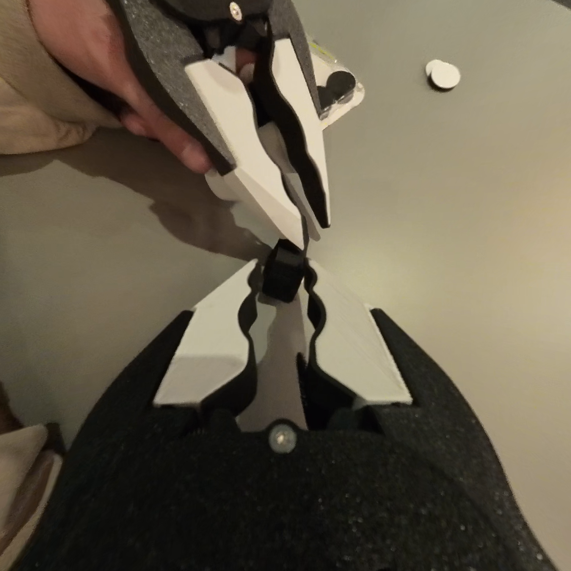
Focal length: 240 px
[INFO] the point at column 318, row 294 / the point at column 404, row 236 distance (centimetres): 12.5
[INFO] shallower of the point at column 219, row 332 and the point at column 355, row 111: point at column 219, row 332
[INFO] depth to the point at column 507, row 237 (centimetres): 18.8
[INFO] z offset the point at column 404, row 236 from the point at column 318, row 294 (centimetres): 8.7
[INFO] the point at column 328, row 246 distance from the point at column 355, row 111 (centimetres): 13.0
[INFO] the point at column 480, row 308 depth from viewpoint (centimetres): 17.6
[INFO] the point at column 219, row 332 distance from the point at column 507, row 237 (centimetres): 23.0
